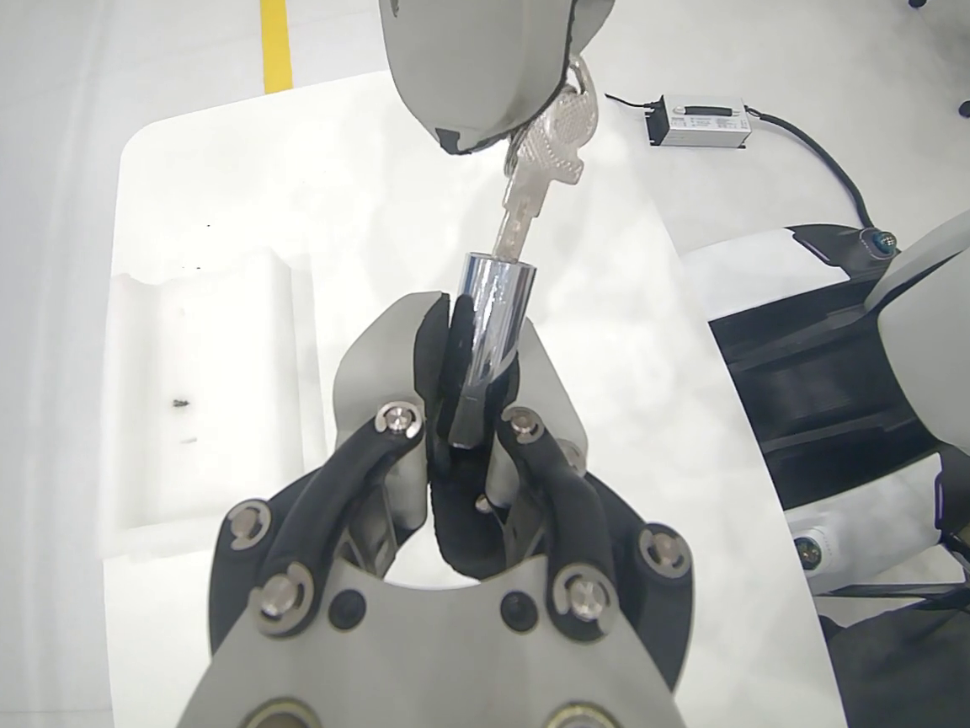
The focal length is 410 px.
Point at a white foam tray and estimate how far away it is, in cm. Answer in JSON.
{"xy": [199, 396], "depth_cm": 37.3}
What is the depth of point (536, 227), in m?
0.43
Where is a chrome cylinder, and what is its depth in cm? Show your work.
Position in the image: (495, 323)
Edge pixels: (456, 447), (502, 261)
Span in the image = sqrt((502 - 456)^2 + (447 - 261)^2) = 192 px
True span: about 5.1 cm
Depth = focal length * true span / span in the image = 410 * 5.1 / 192 = 10.9 cm
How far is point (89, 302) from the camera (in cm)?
112.7
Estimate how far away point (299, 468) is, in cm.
35.7
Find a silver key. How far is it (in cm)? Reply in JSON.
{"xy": [547, 152], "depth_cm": 10.0}
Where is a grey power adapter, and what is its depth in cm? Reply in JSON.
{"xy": [700, 120], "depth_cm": 113.5}
